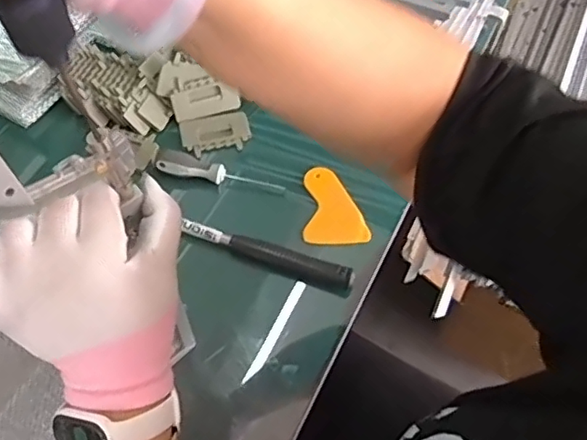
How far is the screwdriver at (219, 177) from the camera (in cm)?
66.4
